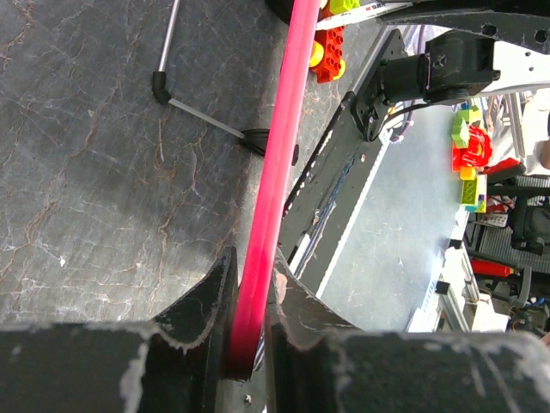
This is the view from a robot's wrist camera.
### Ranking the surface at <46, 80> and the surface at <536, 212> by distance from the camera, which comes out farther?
The surface at <536, 212>.

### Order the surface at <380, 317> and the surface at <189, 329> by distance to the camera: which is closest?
The surface at <189, 329>.

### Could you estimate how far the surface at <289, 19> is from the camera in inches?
15.9 inches.

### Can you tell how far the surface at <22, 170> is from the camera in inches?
8.9 inches.

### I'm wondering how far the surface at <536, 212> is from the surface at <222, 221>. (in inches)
170.2 inches.

